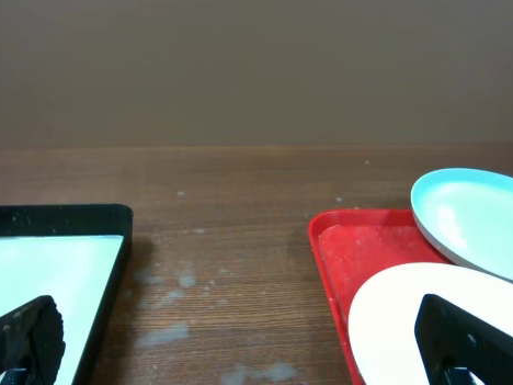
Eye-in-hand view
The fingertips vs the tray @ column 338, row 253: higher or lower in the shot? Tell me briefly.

The fingertips are lower in the shot.

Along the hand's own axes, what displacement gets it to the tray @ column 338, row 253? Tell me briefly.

It's 10 centimeters right, 15 centimeters down and 23 centimeters forward.

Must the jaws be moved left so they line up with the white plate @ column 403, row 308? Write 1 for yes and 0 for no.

0

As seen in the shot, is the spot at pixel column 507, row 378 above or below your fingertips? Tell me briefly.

In the shot, the spot at pixel column 507, row 378 is below the fingertips.

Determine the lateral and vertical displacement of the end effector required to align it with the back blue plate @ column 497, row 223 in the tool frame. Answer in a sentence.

It's 30 centimeters right and 14 centimeters down in the gripper's frame.

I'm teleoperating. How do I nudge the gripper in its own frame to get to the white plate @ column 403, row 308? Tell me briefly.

Move 14 centimeters right, 15 centimeters down and 16 centimeters forward.

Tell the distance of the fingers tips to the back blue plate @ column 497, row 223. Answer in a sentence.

The distance separating the back blue plate @ column 497, row 223 from the fingertips is 43 centimeters.

